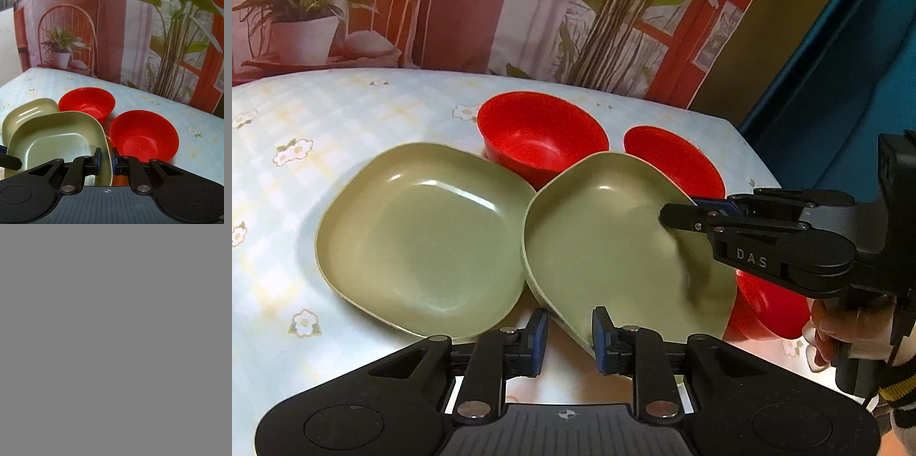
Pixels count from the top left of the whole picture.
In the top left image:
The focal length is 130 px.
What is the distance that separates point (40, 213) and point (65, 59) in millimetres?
650

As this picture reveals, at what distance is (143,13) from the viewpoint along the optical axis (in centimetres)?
31.3

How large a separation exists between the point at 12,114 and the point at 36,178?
26.8 cm

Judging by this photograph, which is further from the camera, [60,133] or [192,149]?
[192,149]

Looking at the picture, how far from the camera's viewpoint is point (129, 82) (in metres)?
0.497

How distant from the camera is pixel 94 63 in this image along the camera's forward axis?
520 mm

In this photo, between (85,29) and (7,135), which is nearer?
(7,135)

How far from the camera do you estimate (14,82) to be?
0.442 metres

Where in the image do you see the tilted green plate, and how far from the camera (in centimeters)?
[64,143], 17.5 centimeters

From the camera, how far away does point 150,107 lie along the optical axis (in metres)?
0.340

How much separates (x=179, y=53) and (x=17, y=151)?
0.467m

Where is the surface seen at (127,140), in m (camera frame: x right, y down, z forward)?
(0.030, 0.054, 0.242)

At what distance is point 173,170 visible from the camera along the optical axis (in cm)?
7.0

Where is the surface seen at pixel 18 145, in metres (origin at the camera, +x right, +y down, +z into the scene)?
(-0.136, 0.047, 0.146)

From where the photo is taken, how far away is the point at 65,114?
17.8 centimetres

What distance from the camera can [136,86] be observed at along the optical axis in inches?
19.39

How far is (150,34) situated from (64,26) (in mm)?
375

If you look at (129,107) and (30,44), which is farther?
(30,44)
